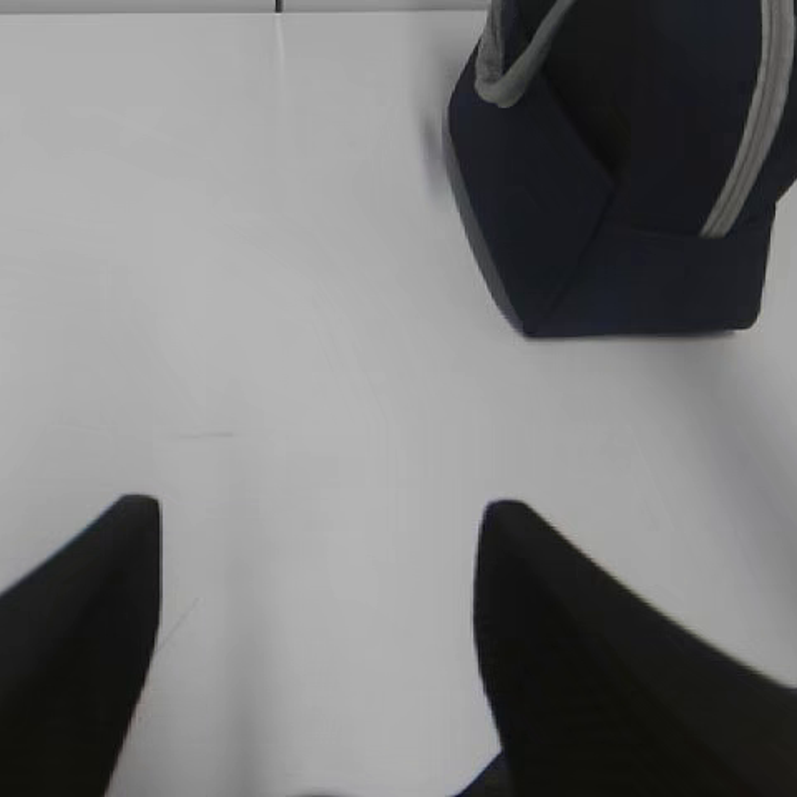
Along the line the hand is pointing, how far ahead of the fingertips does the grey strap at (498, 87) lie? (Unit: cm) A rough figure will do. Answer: 41 cm more.
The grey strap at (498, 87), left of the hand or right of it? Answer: Right.
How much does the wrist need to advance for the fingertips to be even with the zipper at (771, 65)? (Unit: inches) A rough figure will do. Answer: 11 in.
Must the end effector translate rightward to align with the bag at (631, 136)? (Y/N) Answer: Y.
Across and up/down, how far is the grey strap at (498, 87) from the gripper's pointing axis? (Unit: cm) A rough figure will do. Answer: The gripper should go 11 cm to the right and 6 cm up.
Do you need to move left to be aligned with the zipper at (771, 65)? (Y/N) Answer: N.
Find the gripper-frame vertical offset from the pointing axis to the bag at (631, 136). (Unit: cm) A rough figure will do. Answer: The TCP, moving up or down in the gripper's own frame to center on the bag at (631, 136), needs to go 4 cm up.
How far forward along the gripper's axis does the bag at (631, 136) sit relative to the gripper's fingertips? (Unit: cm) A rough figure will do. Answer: Still 31 cm.
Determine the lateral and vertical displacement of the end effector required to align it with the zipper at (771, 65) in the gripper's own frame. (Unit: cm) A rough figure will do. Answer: In gripper coordinates, pointing the fingers straight at the zipper at (771, 65) calls for a shift of 19 cm to the right and 7 cm up.
